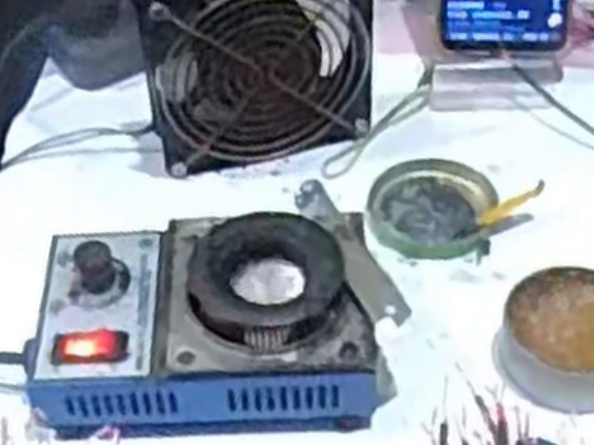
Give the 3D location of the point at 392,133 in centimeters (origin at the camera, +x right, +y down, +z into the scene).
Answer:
(5.4, -5.0, 65.4)

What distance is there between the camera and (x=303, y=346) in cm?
50.2

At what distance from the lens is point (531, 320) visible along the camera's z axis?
537 millimetres

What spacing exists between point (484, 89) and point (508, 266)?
0.13 metres

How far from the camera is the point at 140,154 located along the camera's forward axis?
2.122 feet

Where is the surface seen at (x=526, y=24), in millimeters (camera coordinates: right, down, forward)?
(133, -114, 670)

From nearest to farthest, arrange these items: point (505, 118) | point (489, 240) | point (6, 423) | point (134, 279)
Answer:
point (6, 423), point (134, 279), point (489, 240), point (505, 118)

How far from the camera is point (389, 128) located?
65.6 centimetres

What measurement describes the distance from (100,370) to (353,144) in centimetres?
21.9

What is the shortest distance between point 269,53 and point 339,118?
6.0 centimetres

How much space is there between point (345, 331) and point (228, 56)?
172mm

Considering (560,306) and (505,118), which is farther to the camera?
(505,118)

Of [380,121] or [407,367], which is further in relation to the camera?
[380,121]

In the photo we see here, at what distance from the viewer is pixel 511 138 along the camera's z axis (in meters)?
0.65

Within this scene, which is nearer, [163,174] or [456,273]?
[456,273]

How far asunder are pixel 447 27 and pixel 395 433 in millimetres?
261

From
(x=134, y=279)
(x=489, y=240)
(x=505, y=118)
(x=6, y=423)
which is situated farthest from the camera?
(x=505, y=118)

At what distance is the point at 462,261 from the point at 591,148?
11.0cm

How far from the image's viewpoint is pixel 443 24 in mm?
675

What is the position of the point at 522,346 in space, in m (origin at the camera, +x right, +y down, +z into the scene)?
(0.102, 0.056, 0.533)

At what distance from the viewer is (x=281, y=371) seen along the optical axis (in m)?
0.50

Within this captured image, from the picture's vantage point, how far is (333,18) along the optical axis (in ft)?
1.97

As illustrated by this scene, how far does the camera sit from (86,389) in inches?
19.62
